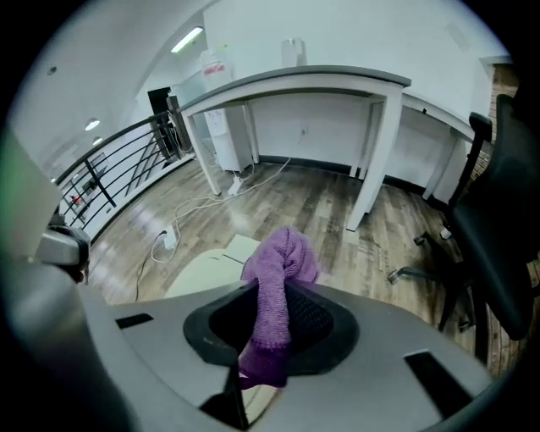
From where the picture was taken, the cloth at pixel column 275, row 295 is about 9 centimeters away.
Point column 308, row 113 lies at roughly 94 centimeters from the camera.
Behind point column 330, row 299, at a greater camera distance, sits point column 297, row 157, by 123 centimeters.
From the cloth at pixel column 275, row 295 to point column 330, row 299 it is 4 centimeters.
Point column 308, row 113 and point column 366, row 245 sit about 114 centimeters from each other.
